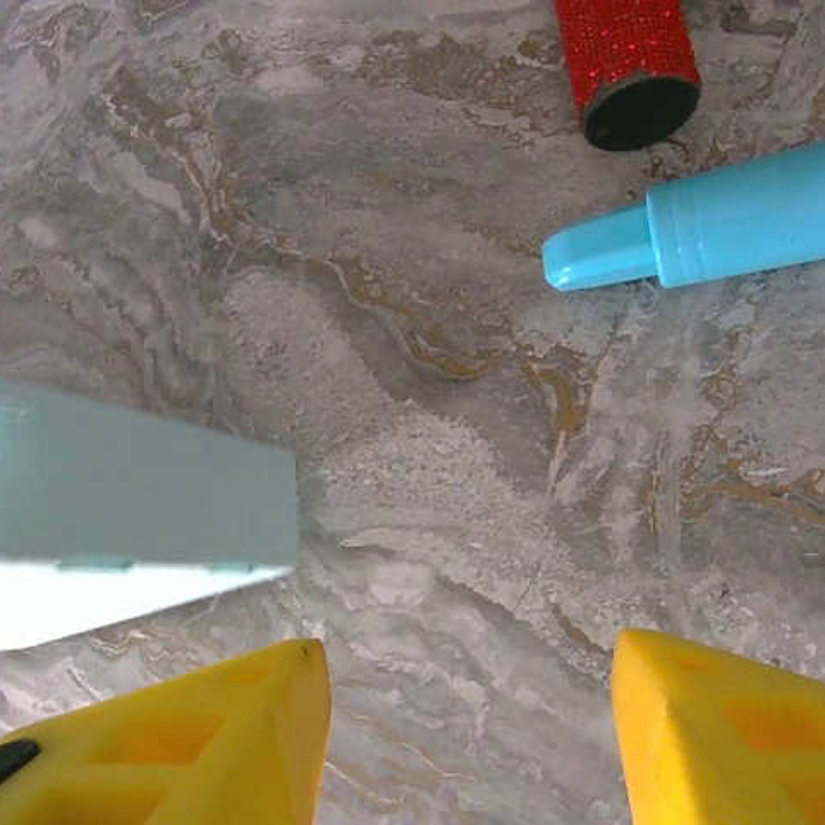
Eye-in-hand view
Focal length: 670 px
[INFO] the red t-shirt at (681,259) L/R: not in the image
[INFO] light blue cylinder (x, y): (822,207)
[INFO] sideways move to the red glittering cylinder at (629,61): 0.051 meters to the right
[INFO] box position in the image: (100,499)
